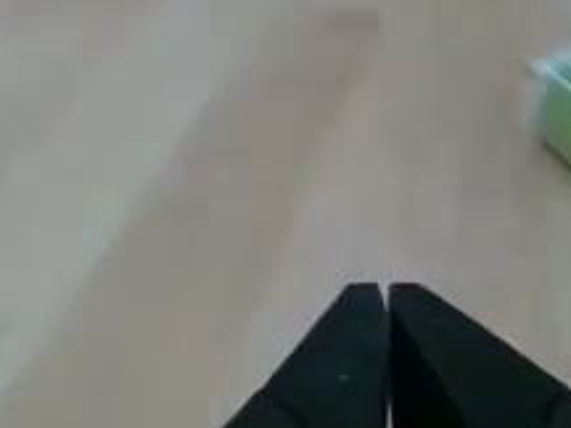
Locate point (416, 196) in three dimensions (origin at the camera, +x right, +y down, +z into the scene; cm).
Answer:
(3.9, -0.5, 25.3)

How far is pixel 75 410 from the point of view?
19.8cm

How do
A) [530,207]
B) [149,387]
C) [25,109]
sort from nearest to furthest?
1. [149,387]
2. [530,207]
3. [25,109]

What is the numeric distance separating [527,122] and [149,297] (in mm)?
139

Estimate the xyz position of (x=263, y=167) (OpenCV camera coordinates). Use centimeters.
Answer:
(-0.7, -1.5, 26.8)

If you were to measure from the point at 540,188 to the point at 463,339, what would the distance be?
0.583 feet

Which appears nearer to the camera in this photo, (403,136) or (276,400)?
(276,400)

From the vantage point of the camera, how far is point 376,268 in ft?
0.755

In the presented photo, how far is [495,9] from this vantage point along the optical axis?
0.347 meters

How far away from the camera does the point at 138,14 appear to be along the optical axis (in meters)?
0.356

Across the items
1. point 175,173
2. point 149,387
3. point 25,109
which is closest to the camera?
point 149,387

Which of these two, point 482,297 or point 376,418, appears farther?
point 482,297

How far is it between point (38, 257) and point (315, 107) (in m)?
0.108

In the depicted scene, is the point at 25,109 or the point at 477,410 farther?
the point at 25,109

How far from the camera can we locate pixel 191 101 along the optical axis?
300 mm

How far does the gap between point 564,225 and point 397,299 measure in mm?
155

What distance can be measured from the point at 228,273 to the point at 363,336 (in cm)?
14.6

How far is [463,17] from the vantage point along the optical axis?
0.342 meters

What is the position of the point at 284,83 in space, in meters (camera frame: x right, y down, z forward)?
(0.000, -0.047, 0.307)

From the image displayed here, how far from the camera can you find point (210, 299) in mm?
224

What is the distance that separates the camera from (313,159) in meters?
0.270

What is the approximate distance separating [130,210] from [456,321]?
0.572ft

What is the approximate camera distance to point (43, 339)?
21.6 centimetres
